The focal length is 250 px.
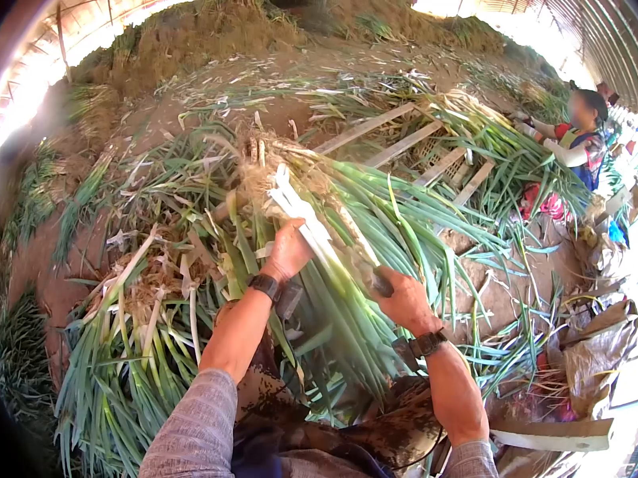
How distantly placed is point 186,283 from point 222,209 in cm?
34.0

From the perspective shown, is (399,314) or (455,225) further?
(455,225)

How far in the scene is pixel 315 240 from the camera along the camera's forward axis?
1.699ft

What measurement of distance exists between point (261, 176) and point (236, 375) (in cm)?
37.0

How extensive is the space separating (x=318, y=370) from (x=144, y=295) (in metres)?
0.664

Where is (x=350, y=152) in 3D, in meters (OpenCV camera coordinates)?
(0.172, -0.496, 1.326)

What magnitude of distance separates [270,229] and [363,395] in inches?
23.91

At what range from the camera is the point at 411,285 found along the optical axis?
0.421 metres

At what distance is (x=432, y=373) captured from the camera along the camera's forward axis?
0.340 metres

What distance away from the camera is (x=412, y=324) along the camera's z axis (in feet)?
1.257

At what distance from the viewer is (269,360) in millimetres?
469

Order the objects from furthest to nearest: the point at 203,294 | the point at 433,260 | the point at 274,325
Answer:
the point at 203,294 > the point at 433,260 > the point at 274,325

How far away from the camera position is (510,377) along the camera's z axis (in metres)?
0.718

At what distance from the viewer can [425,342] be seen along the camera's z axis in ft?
1.169

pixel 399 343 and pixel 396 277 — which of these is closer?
pixel 399 343

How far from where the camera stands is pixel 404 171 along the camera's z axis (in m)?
1.279

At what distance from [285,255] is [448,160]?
811 mm

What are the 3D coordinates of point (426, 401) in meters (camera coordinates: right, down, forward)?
(0.196, 0.311, 0.356)

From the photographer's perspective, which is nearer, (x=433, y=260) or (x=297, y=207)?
(x=297, y=207)

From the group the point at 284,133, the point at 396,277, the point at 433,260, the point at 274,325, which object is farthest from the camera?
the point at 284,133

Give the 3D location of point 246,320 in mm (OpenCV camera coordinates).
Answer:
(-127, 138, 392)

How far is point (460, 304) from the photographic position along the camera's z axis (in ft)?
3.052

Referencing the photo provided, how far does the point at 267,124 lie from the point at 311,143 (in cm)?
35.0
